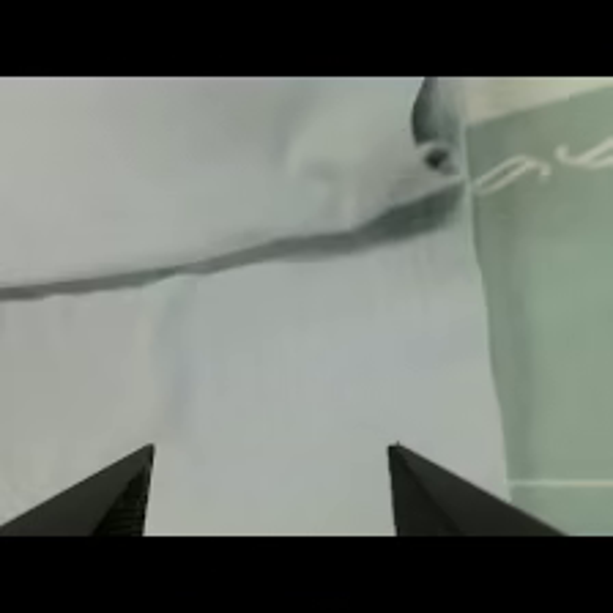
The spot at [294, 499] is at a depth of 30.5 cm.
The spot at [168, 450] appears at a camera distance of 34.1 cm.
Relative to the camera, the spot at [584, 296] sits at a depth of 20.7 cm.
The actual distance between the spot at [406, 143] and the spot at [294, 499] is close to 17.3 cm.
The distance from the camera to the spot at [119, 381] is 34.5 cm.
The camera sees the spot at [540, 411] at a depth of 22.7 cm.
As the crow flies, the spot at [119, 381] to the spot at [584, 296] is 23.4 cm.
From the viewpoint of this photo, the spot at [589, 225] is 20.0 cm away.
